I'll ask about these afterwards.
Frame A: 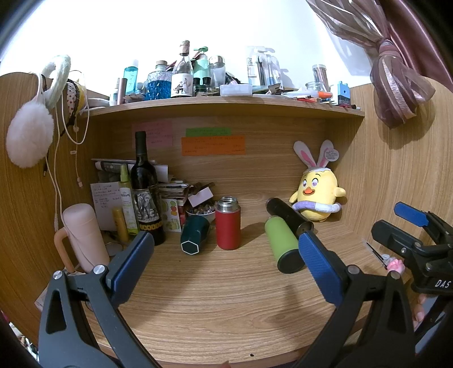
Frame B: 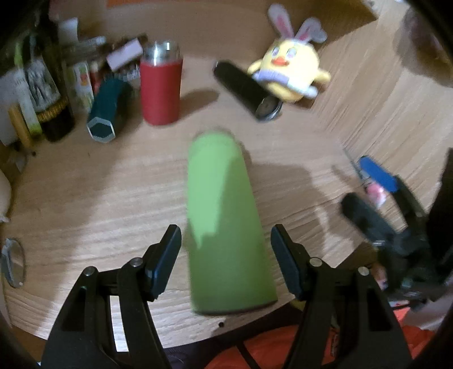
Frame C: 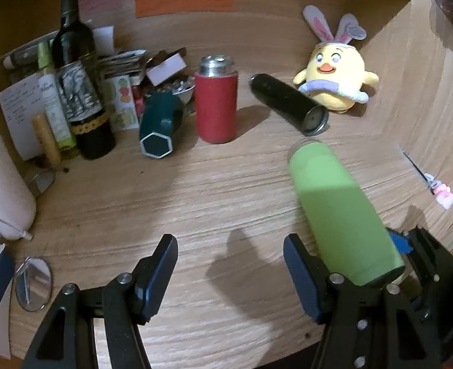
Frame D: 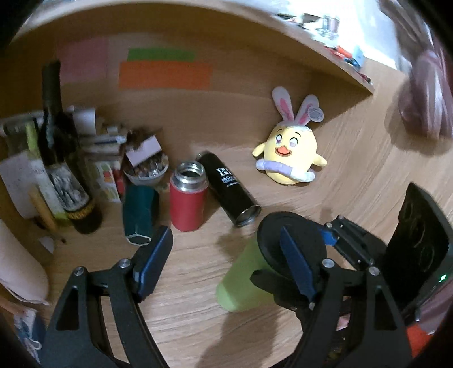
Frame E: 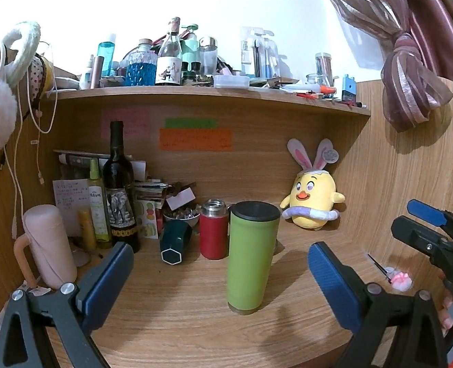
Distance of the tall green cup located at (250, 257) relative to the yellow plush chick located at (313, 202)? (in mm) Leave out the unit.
363

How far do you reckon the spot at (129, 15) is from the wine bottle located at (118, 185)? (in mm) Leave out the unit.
542

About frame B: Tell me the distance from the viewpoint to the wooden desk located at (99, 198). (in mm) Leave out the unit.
165

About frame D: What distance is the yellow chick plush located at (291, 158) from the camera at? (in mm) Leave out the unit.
431

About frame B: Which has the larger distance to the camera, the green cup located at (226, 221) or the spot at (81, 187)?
spot at (81, 187)

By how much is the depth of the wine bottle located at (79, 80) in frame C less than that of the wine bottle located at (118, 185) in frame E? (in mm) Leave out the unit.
189

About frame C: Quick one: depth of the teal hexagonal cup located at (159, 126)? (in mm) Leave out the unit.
254

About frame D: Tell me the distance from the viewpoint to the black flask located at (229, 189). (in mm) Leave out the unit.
348

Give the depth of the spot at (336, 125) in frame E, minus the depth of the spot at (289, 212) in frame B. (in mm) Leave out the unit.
373

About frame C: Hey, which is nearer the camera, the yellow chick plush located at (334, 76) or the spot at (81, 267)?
spot at (81, 267)

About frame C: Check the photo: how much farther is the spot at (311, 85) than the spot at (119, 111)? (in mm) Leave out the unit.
68

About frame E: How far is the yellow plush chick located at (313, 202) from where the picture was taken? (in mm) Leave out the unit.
553

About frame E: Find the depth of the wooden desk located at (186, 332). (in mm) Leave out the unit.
254

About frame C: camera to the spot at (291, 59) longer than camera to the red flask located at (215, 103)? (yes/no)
Yes

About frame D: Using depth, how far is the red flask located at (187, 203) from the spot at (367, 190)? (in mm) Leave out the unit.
426

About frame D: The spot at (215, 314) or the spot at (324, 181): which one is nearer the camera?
spot at (215, 314)

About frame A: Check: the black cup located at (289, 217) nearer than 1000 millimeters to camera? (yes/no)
Yes

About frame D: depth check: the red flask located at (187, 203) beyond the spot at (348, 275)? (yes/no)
Yes

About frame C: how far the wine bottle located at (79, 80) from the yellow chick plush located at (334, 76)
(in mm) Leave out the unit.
476

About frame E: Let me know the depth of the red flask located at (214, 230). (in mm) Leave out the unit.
427

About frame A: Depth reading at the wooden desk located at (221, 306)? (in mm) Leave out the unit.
248

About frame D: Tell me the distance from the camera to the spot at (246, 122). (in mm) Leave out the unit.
475

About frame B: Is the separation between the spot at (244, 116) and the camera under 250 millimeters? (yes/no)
No

